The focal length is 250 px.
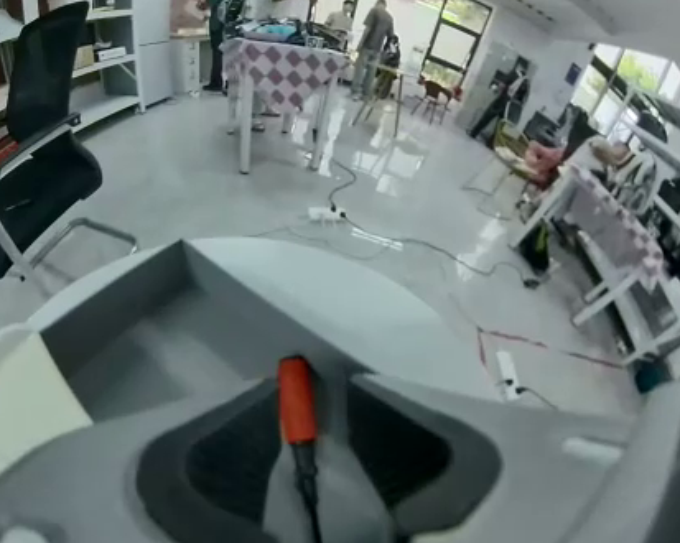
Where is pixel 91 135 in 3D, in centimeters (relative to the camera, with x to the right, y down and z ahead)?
(-211.0, -116.9, 132.3)

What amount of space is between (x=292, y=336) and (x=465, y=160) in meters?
3.523

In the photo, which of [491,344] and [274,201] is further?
[274,201]

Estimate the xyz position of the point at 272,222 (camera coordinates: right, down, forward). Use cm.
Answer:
(-35.1, -25.6, 124.9)

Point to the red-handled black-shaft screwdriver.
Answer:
(297, 408)

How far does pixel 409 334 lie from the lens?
23.2 centimetres

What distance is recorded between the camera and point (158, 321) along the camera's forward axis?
168mm

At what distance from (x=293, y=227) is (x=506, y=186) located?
2910mm

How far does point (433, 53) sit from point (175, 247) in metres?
6.181

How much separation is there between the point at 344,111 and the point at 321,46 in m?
1.962

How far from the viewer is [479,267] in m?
1.525

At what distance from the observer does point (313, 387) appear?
0.172m

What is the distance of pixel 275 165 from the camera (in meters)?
1.617

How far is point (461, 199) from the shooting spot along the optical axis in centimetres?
207.8

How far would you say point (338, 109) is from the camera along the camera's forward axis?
113.73 inches

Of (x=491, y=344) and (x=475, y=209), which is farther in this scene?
(x=475, y=209)

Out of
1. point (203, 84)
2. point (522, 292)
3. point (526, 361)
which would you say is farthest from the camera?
point (203, 84)

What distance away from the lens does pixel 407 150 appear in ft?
8.206

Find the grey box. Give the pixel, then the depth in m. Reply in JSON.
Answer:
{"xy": [139, 318], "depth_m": 0.158}
